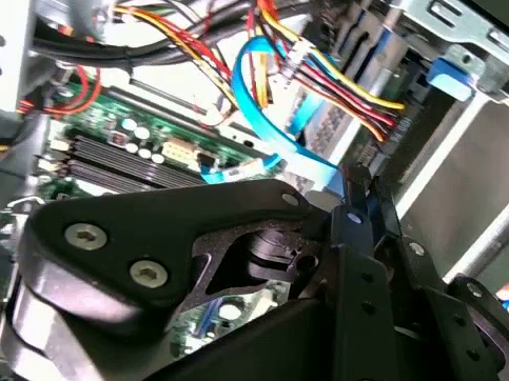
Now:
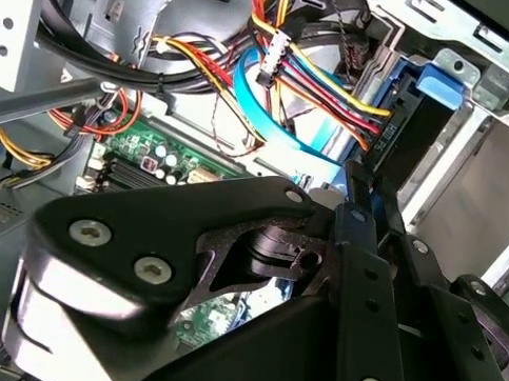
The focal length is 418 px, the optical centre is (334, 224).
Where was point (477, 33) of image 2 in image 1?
[490, 35]
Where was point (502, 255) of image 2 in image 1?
[496, 220]
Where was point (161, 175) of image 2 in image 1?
[133, 149]
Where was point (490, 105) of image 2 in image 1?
[488, 88]
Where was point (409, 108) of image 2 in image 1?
[417, 98]
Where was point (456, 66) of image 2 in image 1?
[464, 60]
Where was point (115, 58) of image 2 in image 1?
[69, 31]
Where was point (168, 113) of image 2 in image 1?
[130, 82]
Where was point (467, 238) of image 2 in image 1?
[447, 190]
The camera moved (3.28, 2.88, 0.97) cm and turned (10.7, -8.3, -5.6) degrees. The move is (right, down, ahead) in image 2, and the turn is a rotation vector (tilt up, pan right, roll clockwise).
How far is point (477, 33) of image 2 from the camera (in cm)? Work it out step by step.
In image 1: (490, 35)
Lens distortion: small
Without the rotation = (490, 35) rotated by (-10.7, 8.3, 5.6) degrees = (566, 132)
Disparity in y = 132 - 33 = 99 px
Pixels from centre = 132 - 224 = -92 px
Depth = (focal length · move down - pixels from centre · move ahead) / disparity = (418 · 2.88 - (-92) · 0.97) / 99 = (1203.84 - (-89.24)) / 99 = 1293.08 / 99 = 13.1 cm
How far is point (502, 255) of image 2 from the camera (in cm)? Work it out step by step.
In image 1: (496, 220)
Lens distortion: small
Without the rotation = (496, 220) rotated by (-10.7, 8.3, 5.6) degrees = (570, 322)
Disparity in x = 570 - 502 = 68 px
Pixels from centre = 570 - 334 = 236 px
Depth = (focal length · move right - pixels from centre · move ahead) / disparity = (418 · 3.28 - 236 · 0.97) / 68 = (1371.04 - 228.92) / 68 = 1142.12 / 68 = 16.8 cm
